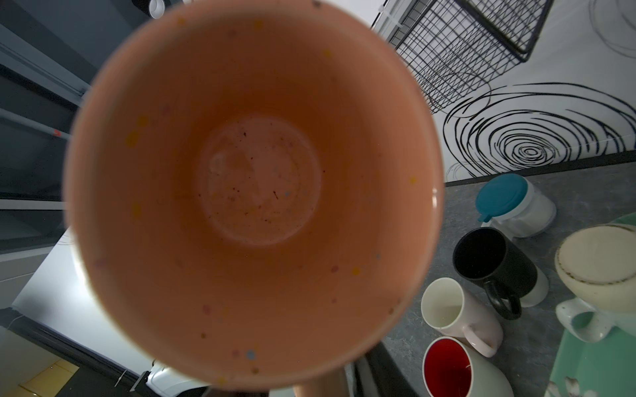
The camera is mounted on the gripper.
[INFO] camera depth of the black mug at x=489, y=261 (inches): 15.2
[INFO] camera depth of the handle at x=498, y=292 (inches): 12.5
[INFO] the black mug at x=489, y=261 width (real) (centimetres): 7.4
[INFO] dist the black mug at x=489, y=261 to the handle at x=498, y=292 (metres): 0.083
